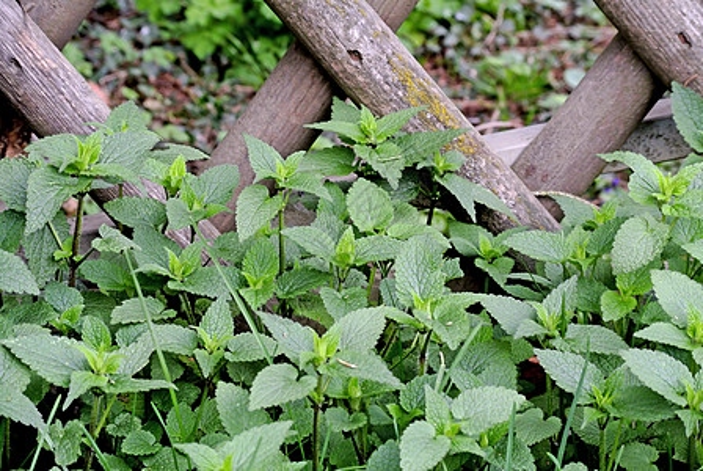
How long is the nettle leaf near column 473, row 195? Tell me briefly.
Answer:
Around 0.11 m, longest side.
How wide do my fingers need to spread to hold the nettle leaf near column 473, row 195? Tell me briefly.
Answer:
Around 0.04 m across.
Need to know the nearer one: the nettle leaf near column 473, row 195 or the green stem near column 156, row 344. Tell me briefly.
Answer:
The green stem.
